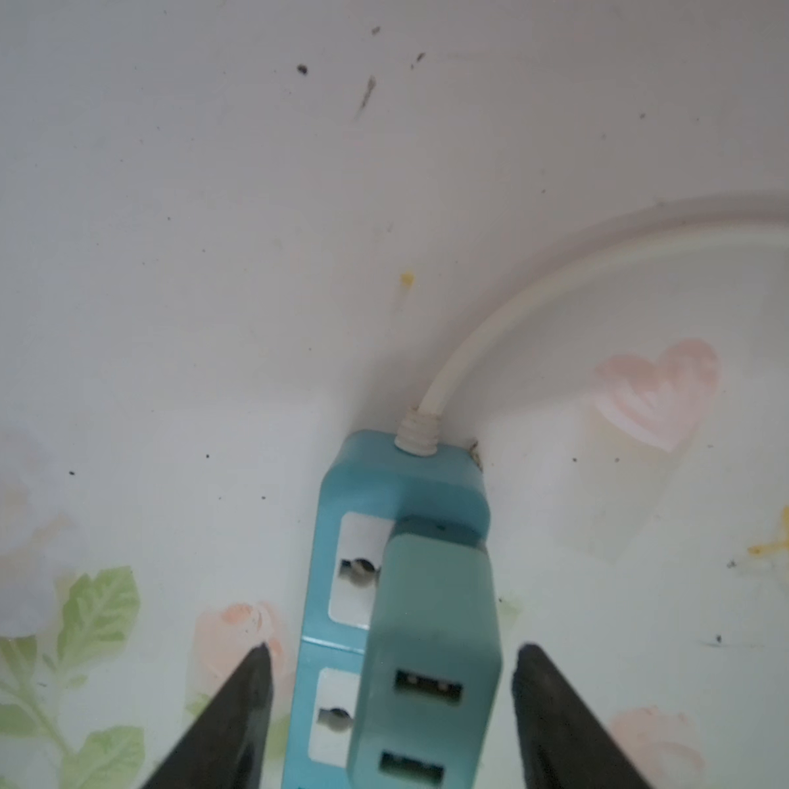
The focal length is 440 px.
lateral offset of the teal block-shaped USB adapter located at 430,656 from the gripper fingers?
The lateral shift required before the jaws line up with the teal block-shaped USB adapter located at 430,656 is 0.6 cm right.

